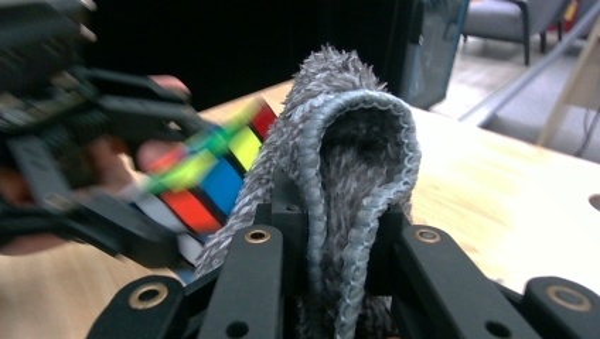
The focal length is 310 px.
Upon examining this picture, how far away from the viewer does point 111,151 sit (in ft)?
0.641

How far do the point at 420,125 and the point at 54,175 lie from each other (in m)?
0.475

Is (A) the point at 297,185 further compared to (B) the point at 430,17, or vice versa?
(B) the point at 430,17

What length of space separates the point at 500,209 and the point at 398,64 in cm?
120.6

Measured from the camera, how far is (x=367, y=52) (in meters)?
1.400

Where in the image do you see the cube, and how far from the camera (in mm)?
(212, 170), 122 mm

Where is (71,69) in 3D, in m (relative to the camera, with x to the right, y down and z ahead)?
(-0.117, -0.051, 0.157)

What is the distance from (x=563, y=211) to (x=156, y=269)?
395 mm

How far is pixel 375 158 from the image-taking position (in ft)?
0.277

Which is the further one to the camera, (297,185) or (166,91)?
(166,91)

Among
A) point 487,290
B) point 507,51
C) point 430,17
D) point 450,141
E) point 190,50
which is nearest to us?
point 487,290

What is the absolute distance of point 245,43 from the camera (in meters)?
1.203

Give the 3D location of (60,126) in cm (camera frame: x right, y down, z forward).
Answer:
(-11.6, -2.1, 14.8)

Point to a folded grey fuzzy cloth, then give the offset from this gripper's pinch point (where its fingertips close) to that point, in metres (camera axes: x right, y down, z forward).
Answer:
(347,154), offset (0.005, -0.011, -0.027)

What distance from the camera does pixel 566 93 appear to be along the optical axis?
1250 mm

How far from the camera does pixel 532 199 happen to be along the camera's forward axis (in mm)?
341

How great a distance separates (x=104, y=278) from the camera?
0.903 feet

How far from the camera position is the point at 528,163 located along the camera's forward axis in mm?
397

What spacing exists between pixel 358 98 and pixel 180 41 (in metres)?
1.084
